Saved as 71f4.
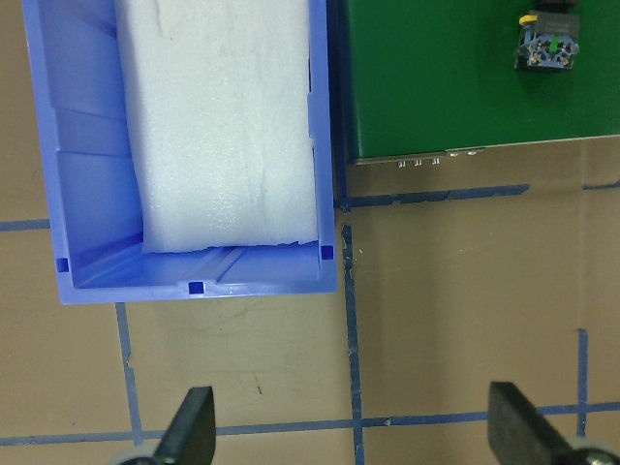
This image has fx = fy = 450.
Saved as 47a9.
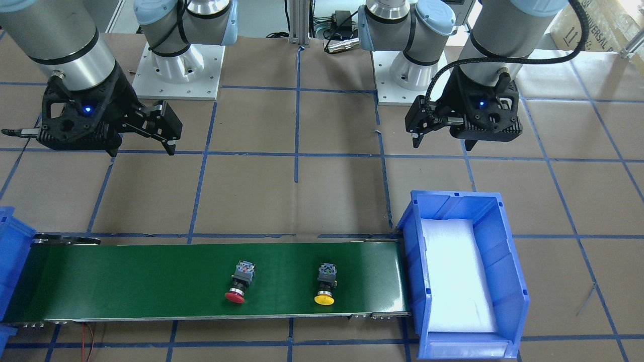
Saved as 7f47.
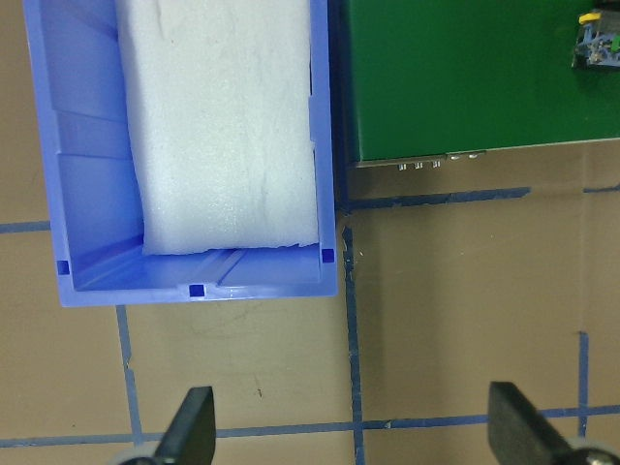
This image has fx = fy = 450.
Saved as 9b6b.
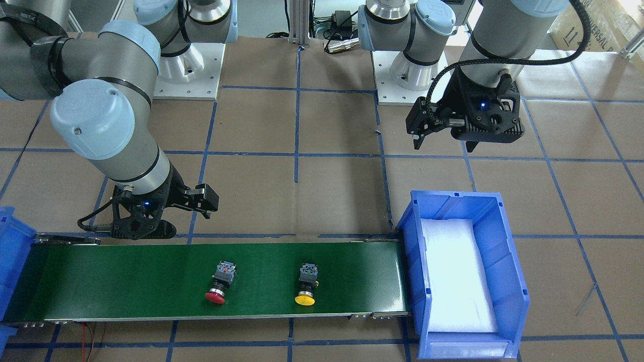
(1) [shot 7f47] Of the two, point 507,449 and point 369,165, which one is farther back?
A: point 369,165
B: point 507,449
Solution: A
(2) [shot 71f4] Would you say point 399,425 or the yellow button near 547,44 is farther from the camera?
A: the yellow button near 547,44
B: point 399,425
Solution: B
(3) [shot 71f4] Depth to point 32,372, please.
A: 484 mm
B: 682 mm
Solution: A
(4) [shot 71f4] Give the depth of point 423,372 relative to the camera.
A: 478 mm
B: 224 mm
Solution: A
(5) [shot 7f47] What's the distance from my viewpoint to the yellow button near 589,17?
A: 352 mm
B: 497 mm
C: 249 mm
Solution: A
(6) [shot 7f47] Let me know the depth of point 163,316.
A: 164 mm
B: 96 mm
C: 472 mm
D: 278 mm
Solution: C
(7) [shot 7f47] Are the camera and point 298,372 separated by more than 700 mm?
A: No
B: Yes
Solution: A
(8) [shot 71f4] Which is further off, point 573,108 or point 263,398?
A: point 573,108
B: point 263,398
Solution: B
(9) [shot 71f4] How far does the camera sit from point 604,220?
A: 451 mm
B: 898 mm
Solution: A
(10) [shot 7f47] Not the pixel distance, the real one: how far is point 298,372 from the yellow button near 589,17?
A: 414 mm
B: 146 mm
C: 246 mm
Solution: A
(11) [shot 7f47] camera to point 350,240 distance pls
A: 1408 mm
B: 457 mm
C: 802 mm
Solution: B
